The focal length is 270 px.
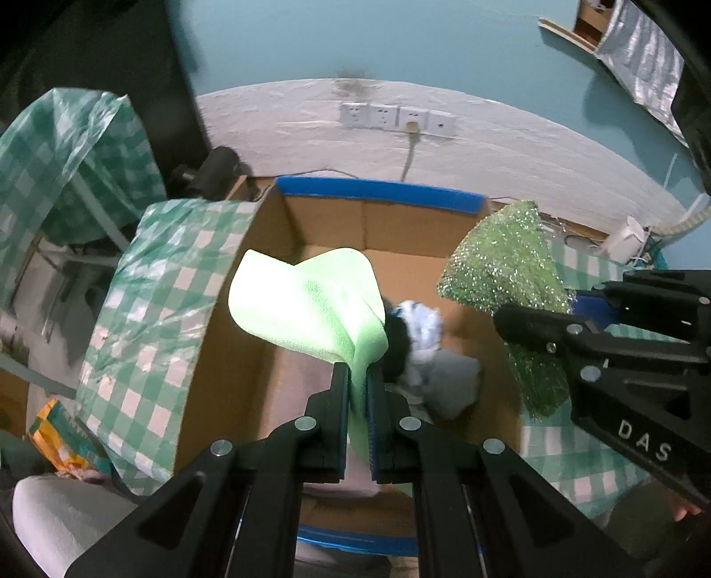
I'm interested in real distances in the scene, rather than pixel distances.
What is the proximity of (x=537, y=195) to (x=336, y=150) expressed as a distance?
0.735m

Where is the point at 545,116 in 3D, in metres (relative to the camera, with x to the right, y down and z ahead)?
(0.561, -0.535, 0.508)

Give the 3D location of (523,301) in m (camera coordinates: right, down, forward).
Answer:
(0.079, 0.001, 0.109)

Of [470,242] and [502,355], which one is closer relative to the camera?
[470,242]

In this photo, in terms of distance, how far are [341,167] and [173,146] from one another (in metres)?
0.572

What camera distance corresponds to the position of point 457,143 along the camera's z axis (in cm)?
69.4

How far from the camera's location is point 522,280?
108 millimetres

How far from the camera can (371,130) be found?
2.342ft

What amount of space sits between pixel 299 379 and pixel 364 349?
6.90 inches

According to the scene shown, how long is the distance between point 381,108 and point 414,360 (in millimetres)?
725

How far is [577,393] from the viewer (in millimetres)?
54

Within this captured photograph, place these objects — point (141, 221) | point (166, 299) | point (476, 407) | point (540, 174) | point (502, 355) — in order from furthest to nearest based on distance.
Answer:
point (540, 174), point (141, 221), point (166, 299), point (476, 407), point (502, 355)

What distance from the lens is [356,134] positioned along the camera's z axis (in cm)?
73.3

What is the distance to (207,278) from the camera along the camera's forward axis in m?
0.340

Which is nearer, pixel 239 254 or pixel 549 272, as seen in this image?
pixel 549 272

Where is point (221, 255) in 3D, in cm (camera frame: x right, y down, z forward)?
(-18.8, -6.2, 35.4)

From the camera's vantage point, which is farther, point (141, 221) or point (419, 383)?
point (141, 221)

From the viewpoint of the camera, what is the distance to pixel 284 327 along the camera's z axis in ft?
0.406

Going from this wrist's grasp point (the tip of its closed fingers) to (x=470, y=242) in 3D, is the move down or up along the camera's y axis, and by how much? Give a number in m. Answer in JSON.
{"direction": "up", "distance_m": 0.062}

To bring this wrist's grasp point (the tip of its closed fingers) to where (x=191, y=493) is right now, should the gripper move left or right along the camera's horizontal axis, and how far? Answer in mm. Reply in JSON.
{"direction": "left", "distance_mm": 42}

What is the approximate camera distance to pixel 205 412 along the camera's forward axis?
17.4cm

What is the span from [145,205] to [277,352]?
0.464 meters

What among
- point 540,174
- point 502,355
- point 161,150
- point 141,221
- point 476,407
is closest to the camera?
point 502,355

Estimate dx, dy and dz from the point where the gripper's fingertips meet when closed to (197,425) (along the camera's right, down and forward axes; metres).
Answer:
(-0.116, 0.059, 0.032)

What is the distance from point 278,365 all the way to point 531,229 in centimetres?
25.8

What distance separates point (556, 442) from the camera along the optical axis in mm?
216

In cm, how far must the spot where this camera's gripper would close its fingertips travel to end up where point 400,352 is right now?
9.3
